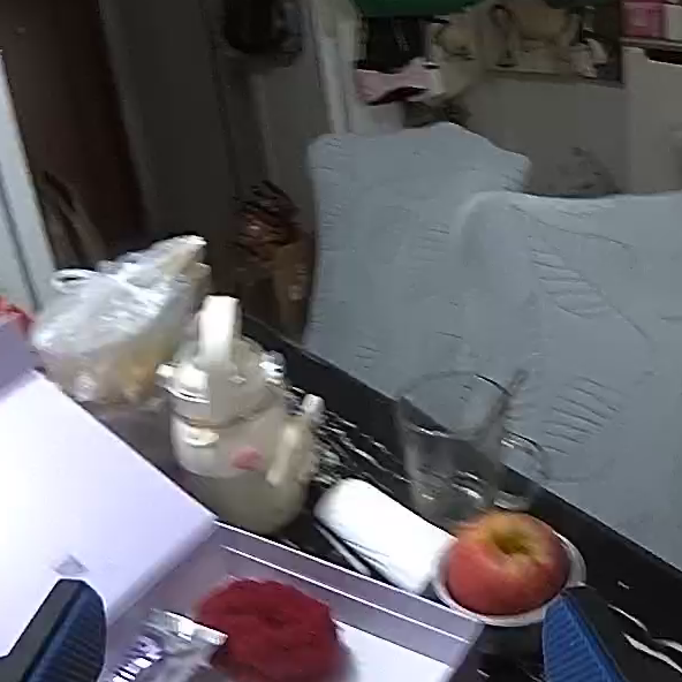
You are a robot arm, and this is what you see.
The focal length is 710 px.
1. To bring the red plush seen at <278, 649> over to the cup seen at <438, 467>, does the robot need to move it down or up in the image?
up
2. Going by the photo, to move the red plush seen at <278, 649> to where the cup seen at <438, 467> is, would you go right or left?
right
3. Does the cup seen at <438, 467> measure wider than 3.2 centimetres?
yes
